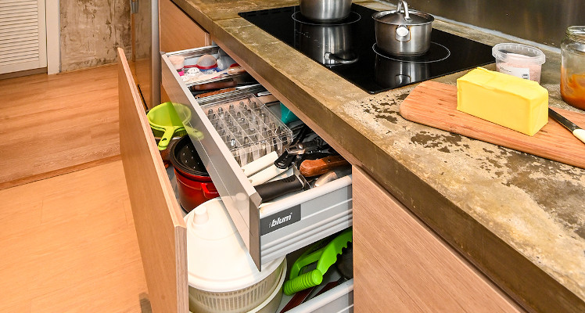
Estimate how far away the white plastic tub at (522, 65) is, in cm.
90.2
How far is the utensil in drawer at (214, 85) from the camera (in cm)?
140.9
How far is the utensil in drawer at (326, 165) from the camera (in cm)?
99.7
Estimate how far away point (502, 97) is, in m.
0.71
